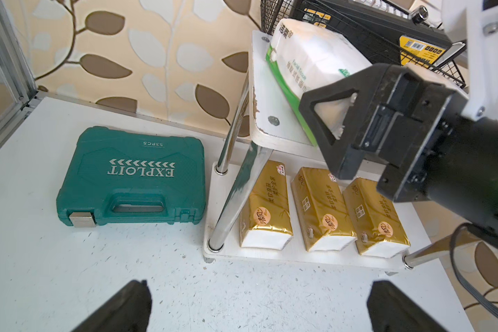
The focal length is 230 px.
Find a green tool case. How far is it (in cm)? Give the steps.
Location: (135, 177)
Edges: (129, 132), (131, 222)
Span in the image = √((131 - 129)² + (222 - 132)²) = 90 px
True span ≈ 18.4 cm
Depth = focal length · true span / span in the image = 230 · 18.4 / 90 = 47.0 cm
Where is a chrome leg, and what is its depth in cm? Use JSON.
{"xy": [258, 156], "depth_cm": 23.7}
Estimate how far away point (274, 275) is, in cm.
48.7
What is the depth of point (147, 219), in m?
0.43
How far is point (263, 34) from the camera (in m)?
0.33
